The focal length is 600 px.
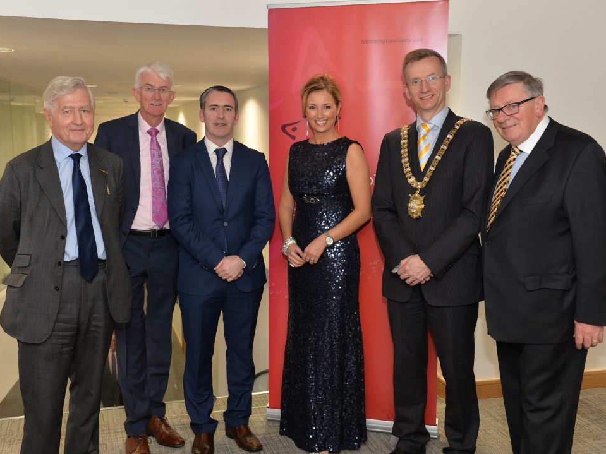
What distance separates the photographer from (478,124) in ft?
9.51

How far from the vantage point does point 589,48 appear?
402 centimetres

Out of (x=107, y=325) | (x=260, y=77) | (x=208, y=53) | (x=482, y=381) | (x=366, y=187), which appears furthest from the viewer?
(x=260, y=77)

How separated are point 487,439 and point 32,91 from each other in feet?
32.9

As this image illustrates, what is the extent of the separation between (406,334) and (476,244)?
581mm

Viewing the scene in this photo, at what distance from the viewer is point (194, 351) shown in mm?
3141

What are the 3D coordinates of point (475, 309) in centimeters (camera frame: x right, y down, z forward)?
(84, 40, 293)

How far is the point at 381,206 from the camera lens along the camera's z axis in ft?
10.0

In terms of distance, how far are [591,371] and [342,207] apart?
2.45 metres

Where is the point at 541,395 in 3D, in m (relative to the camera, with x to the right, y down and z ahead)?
(0.97, 0.69, 2.44)

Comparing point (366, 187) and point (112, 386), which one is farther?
point (112, 386)

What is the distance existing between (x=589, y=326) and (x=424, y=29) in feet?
5.90

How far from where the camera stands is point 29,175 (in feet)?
7.93

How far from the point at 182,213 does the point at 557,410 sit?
1.92 meters

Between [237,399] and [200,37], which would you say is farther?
[200,37]

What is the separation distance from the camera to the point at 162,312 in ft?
10.7

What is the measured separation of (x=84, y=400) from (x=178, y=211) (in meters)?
0.98

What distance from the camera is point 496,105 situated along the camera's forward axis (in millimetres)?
2495

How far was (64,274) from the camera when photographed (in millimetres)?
2447

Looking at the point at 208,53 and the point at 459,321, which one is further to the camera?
the point at 208,53

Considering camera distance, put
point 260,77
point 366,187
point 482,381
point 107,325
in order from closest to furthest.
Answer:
point 107,325 < point 366,187 < point 482,381 < point 260,77

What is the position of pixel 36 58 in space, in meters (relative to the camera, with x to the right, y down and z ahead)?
(-2.85, -1.81, 6.46)

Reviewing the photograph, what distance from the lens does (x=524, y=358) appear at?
249 cm
